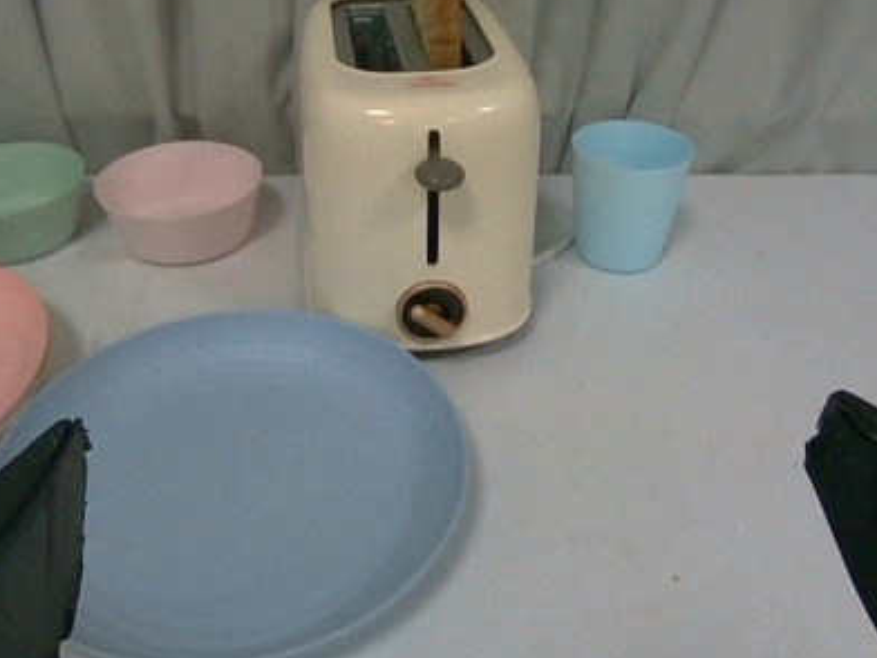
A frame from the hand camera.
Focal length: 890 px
Input: Should the hand be moved left or right to match up with the blue plate at (x=240, y=486)? Use a full sentence.
Output: To bring the tool in line with the blue plate at (x=240, y=486), nudge it left.
Input: From where this photo was taken, how far away is the blue plate at (x=240, y=486)? Use a full sentence.
Output: From where the picture was taken, the blue plate at (x=240, y=486) is about 429 millimetres away.
Input: in gripper frame, up/down to the blue plate at (x=240, y=486)? Use a full sentence.
Output: The gripper's vertical error to the blue plate at (x=240, y=486), expressed in its own frame, is 254 millimetres down.
